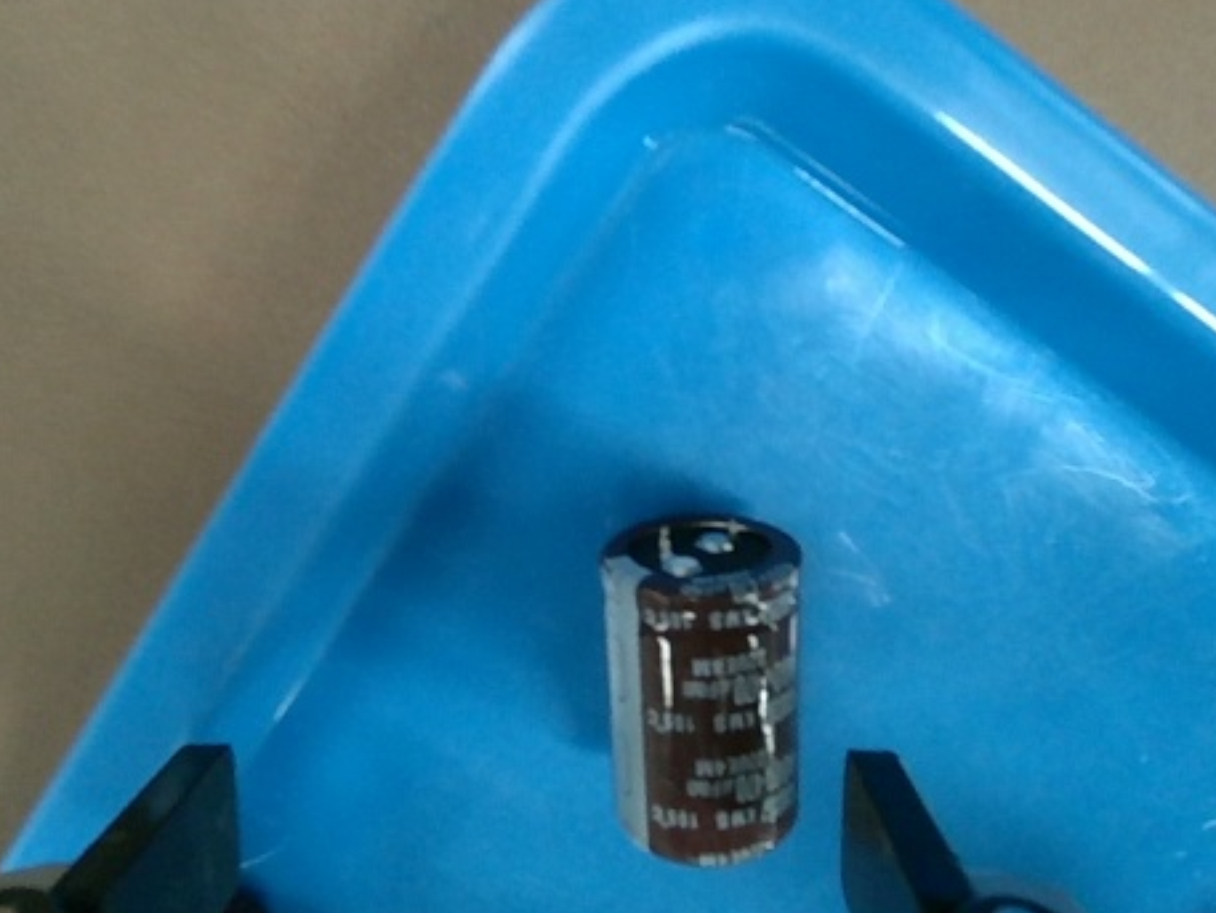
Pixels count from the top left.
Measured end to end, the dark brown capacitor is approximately five centimetres.
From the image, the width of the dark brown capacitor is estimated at three centimetres.
